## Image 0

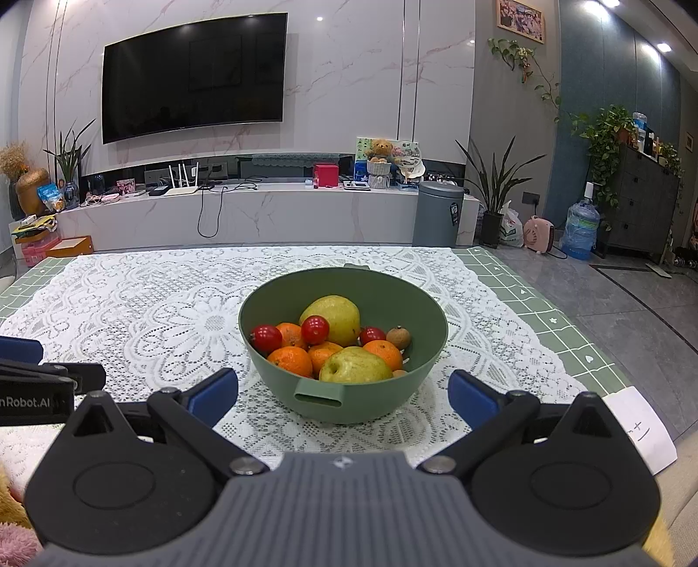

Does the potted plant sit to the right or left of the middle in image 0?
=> right
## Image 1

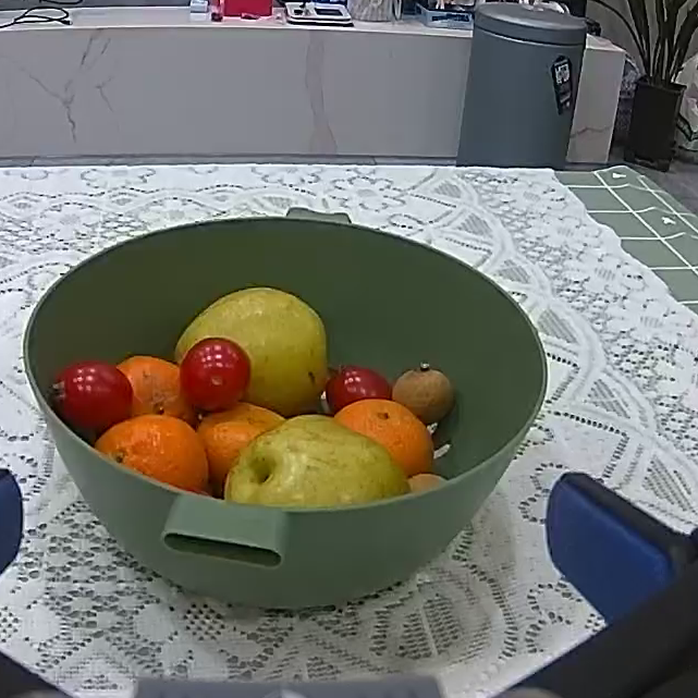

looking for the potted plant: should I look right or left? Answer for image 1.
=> right
